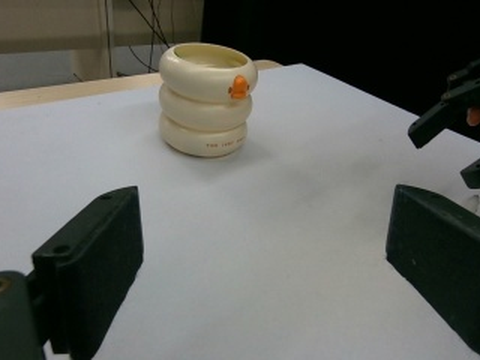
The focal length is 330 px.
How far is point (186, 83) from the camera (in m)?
0.310
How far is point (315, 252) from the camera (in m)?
0.276
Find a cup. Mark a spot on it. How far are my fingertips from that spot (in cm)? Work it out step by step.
Where the fingertips would meet: pixel (267, 201), depth ≈ 11.4 cm
Cup: pixel (209, 98), depth ≈ 31.4 cm
Ahead = object depth − fingertip depth = 31.4 − 11.4 = 20.0 cm
Right of the fingertips ≈ -3.9 cm
Down from the fingertips ≈ -8.6 cm
Total distance = √(ahead² + right² + down²) = √(20.0² + (-3.9)² + (-8.6)²) = 22.1 cm
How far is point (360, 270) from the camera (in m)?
0.267
